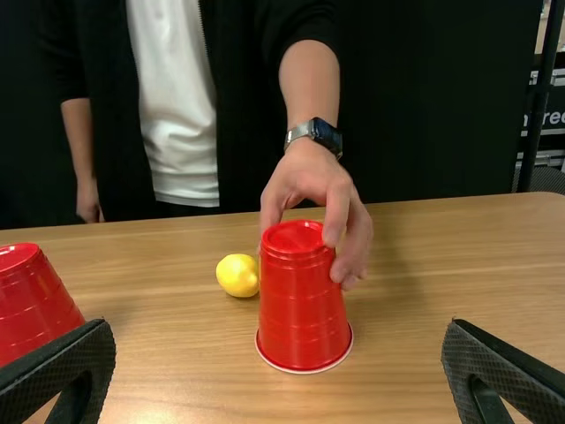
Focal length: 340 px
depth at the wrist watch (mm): 361
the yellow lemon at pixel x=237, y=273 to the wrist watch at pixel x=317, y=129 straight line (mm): 182
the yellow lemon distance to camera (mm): 391
